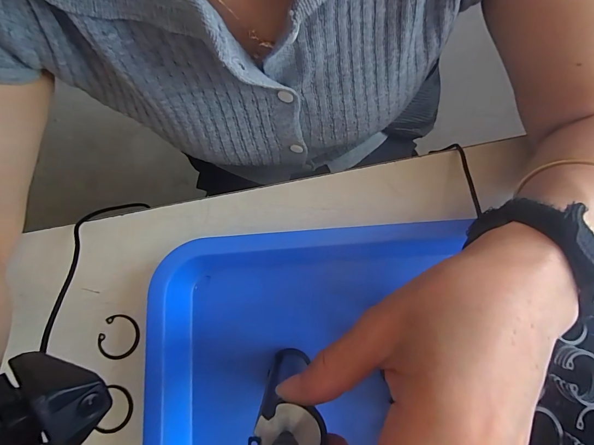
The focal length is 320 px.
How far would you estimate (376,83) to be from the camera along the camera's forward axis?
22.9cm

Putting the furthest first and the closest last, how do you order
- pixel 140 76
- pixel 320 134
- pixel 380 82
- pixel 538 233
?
pixel 320 134 → pixel 380 82 → pixel 140 76 → pixel 538 233

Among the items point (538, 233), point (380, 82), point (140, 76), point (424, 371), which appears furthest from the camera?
point (380, 82)

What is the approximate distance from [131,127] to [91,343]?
3.416 feet

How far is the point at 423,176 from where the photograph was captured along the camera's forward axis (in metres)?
0.299

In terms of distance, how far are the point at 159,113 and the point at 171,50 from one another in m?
0.054

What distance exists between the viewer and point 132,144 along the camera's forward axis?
113.5 cm

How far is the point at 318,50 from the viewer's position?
7.70 inches

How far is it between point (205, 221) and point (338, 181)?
5.06 inches

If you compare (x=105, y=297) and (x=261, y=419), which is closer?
(x=261, y=419)

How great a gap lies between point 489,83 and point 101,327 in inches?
47.23

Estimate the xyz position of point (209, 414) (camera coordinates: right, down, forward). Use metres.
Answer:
(-0.069, 0.152, 0.254)

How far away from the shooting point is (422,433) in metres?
0.093

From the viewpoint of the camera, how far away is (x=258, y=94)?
0.751 feet

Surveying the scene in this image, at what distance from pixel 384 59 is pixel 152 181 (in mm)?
1141

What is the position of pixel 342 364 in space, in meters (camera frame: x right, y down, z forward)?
(0.019, 0.060, 0.135)

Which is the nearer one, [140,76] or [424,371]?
[424,371]

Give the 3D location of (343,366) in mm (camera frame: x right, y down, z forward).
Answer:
(20, 60, 135)

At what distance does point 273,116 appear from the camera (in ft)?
0.812

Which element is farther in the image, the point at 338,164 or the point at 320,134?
the point at 338,164

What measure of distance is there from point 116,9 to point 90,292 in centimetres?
22.5

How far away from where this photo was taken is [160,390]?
237 mm

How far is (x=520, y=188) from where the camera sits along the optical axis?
22.6cm
